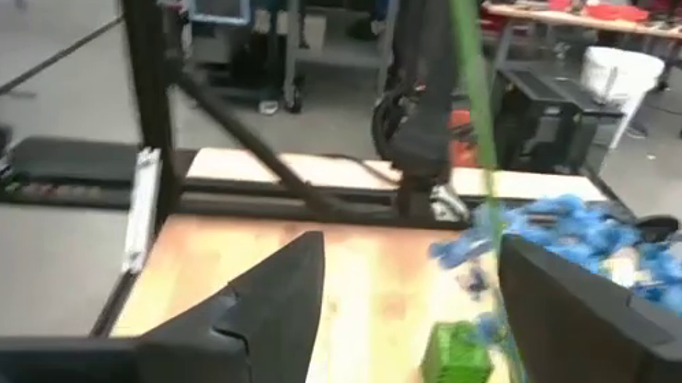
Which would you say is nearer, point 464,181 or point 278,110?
point 464,181

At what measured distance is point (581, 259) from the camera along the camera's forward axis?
0.649 feet

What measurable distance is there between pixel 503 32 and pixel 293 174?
2799 mm

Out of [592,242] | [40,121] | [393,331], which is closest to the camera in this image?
[592,242]

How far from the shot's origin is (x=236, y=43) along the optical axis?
2639 mm

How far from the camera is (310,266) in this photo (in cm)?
8.7

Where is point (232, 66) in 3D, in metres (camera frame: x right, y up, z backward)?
(-0.667, 0.777, -2.756)

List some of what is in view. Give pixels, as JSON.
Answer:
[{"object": "thin green stem", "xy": [471, 47]}]

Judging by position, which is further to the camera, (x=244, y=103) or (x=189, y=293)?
(x=244, y=103)

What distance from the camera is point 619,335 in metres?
0.061

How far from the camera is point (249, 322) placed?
64 mm

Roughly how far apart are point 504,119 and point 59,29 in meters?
3.410

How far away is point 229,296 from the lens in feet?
0.235

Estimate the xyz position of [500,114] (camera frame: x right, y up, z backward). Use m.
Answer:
(0.899, 0.435, -2.410)

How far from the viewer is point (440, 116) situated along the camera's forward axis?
569 millimetres

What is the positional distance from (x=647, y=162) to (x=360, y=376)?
10.038ft

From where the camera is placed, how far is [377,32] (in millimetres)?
3008

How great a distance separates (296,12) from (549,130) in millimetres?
1532
